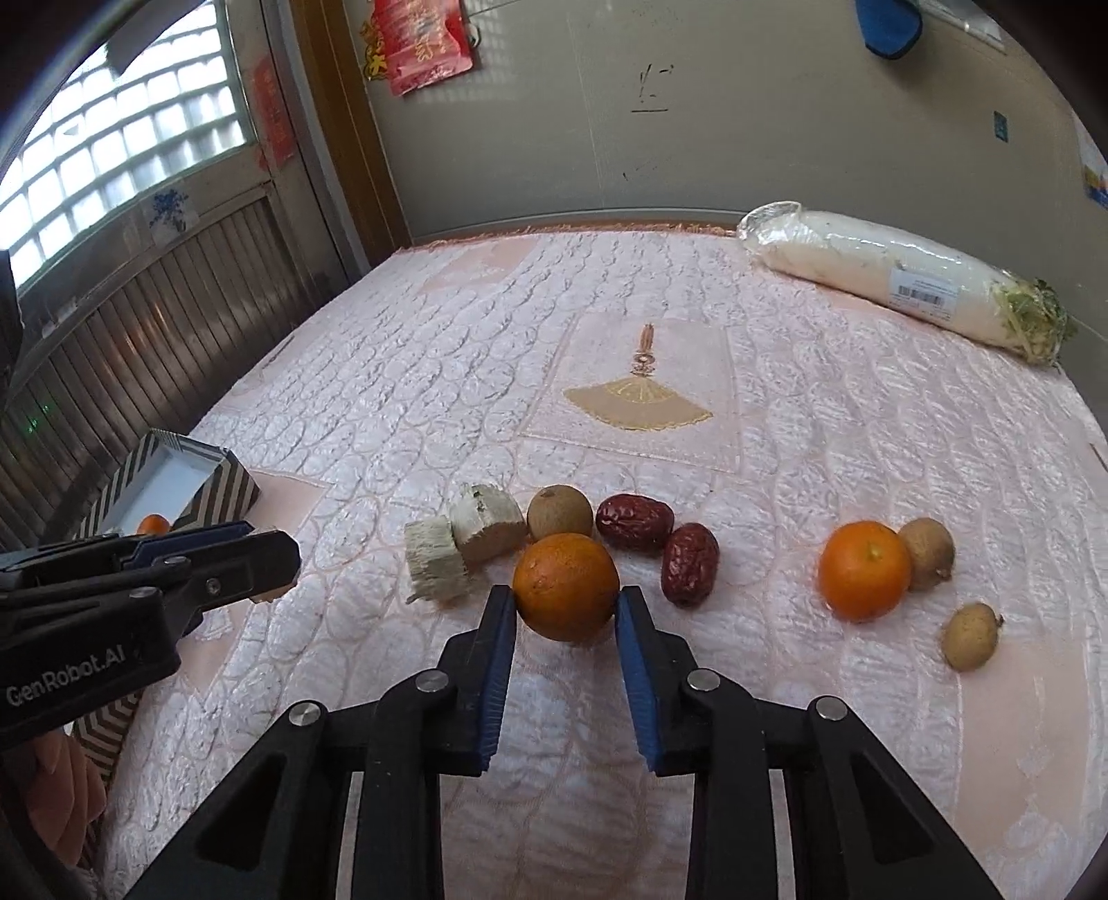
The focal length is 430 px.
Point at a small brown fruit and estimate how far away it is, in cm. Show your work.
Position in the image: (559, 507)
Edges: (527, 514), (591, 509)
Size in the image = √((591 − 527)² + (514 − 509)²) = 64 px
Physical size ≈ 2.3 cm
Depth = focal length × physical size / size in the image = 430 × 2.3 / 64 = 15.5 cm
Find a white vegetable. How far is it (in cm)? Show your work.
Position in the image: (486, 520)
Edges: (471, 485), (499, 554)
Size in the image = √((499 − 471)² + (554 − 485)²) = 74 px
Physical size ≈ 2.7 cm
Depth = focal length × physical size / size in the image = 430 × 2.7 / 74 = 15.7 cm
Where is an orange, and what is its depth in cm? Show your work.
Position in the image: (567, 579)
Edges: (551, 639), (579, 534)
Size in the image = √((579 − 551)² + (639 − 534)²) = 109 px
Physical size ≈ 3.1 cm
Depth = focal length × physical size / size in the image = 430 × 3.1 / 109 = 12.2 cm
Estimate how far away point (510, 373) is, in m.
0.249
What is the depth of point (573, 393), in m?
0.225
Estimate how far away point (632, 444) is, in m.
0.192
